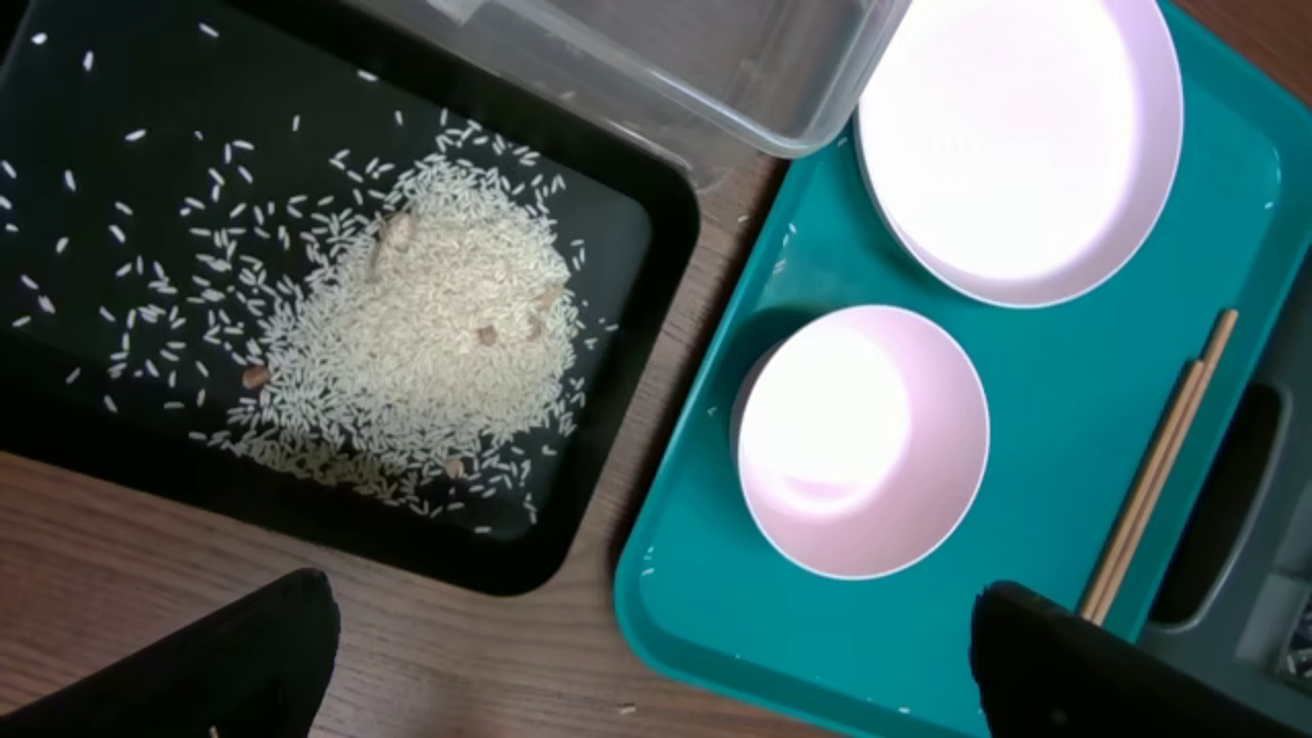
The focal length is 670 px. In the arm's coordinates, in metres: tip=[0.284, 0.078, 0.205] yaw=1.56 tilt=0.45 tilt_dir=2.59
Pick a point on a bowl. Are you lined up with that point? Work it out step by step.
Bowl: at (864, 406)
Where the gripper would land: (542, 412)
Offset right in the picture ≈ 0.154 m
Offset up in the picture ≈ 0.000 m
Picture right, in the arm's axes = (cos(yaw), sin(yaw)) = (cos(1.56), sin(1.56)) = (0.011, 1.000)
Picture up, in the arm's axes = (-sin(yaw), cos(yaw)) = (-1.000, 0.011)
Move = offset right · picture right + offset up · picture up = 0.154 · (0.011, 1.000) + 0.000 · (-1.000, 0.011) = (0.002, 0.154) m
Target = tip + move = (0.284, 0.078) + (0.002, 0.154) = (0.286, 0.232) m
Length of the move = √(0.002² + 0.154²) = 0.154 m
Lined up (within 0.02 m)? 0.154 ≥ 0.02, so no
